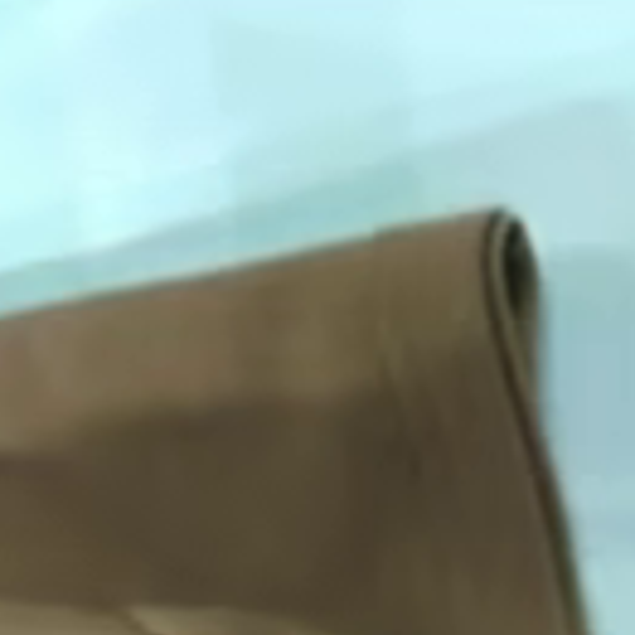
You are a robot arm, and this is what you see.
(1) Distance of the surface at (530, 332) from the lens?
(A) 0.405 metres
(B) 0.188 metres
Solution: B
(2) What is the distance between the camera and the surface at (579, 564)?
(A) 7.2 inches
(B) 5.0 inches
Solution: A
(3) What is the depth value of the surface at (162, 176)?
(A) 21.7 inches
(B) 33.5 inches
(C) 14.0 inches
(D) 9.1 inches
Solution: D
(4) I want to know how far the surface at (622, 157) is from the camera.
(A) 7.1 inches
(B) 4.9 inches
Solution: A
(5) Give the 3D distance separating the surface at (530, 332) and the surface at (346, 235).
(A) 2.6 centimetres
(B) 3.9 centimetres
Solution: B
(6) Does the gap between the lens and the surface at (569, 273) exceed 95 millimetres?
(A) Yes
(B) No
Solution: A
